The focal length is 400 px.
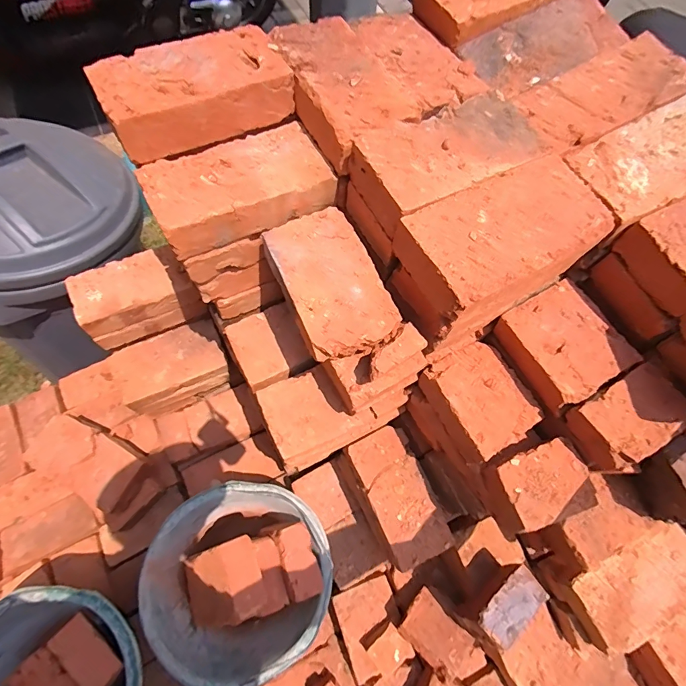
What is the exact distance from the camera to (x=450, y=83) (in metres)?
0.448

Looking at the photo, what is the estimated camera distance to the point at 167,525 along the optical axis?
24.03 inches

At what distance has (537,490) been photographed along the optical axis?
1.409 feet

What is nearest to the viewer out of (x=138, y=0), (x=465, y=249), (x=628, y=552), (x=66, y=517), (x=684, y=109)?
(x=465, y=249)

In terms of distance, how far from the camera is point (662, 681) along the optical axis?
0.628 meters

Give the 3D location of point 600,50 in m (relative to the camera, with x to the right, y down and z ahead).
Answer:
(0.296, -0.336, 0.458)

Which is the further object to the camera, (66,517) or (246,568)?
(66,517)

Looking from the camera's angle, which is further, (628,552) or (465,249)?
(628,552)

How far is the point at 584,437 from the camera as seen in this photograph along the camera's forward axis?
431 mm

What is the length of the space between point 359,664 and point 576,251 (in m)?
0.673

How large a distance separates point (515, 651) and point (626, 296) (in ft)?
1.690

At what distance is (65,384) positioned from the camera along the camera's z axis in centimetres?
87.0

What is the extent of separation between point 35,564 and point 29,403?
31.1cm

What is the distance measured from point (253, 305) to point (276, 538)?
0.351 metres

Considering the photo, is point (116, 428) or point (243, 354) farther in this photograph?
point (116, 428)

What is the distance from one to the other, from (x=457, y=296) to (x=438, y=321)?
5.9 cm

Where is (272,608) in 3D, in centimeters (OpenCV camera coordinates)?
(-10.2, 38.1, 57.1)

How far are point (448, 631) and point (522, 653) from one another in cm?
10.3

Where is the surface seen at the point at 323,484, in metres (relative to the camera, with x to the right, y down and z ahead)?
(-0.035, 0.257, 0.724)

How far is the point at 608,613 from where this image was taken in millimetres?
515

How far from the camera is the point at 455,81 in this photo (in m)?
0.452

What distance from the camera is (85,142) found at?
809 millimetres

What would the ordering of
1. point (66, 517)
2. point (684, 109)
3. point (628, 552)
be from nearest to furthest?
point (684, 109) < point (628, 552) < point (66, 517)
